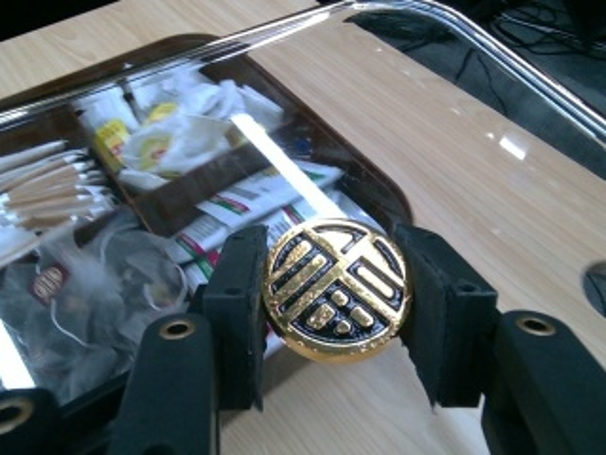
distance from the box @ (381, 194) to pixel (133, 91) is roughly 20.1 centimetres
The box @ (381, 194) sits 24.3 centimetres from the camera.
In this image, the depth of pixel (516, 421) is roughly 6.6 centimetres.
From the lens, pixel (455, 71) is about 151.1 centimetres away.
Of pixel (133, 91) and pixel (67, 418), the one with the larger depth is pixel (133, 91).
The distance from pixel (451, 217) to pixel (44, 253) is 26.4 centimetres.
